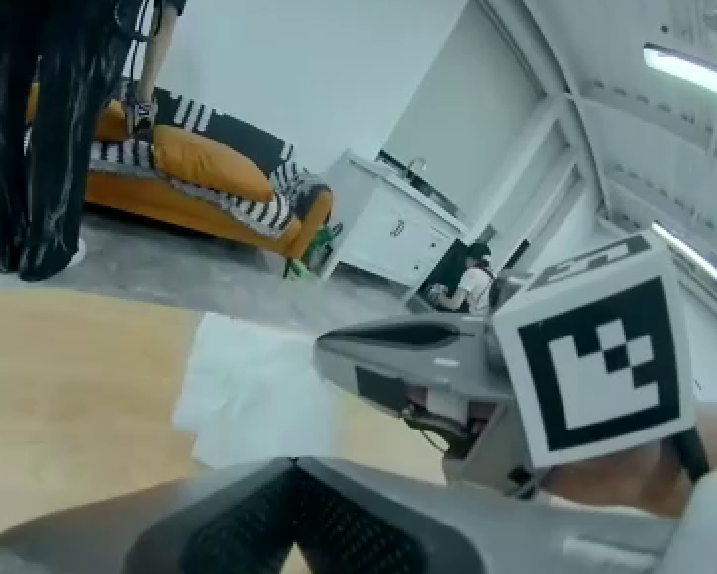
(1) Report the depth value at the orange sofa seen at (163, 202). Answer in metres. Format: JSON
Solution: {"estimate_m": 1.02}
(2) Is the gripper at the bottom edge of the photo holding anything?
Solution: No, nothing visible
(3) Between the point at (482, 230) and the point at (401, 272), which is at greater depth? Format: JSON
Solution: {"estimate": "point at (482, 230)"}
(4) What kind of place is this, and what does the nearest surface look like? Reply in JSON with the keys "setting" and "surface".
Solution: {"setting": "indoor room", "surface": "light wood-coloured tabletop"}
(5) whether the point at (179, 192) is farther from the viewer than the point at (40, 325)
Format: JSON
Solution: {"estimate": true}
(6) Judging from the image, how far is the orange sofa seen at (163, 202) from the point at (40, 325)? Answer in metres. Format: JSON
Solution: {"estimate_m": 1.05}
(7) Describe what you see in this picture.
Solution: A tilted view of a room shows gripper jaws at the bottom edge, another gripper device with a black-and-white marker cube, a white piece of material on a light wood-coloured table, and people, an orange sofa and a white cabinet beyond.
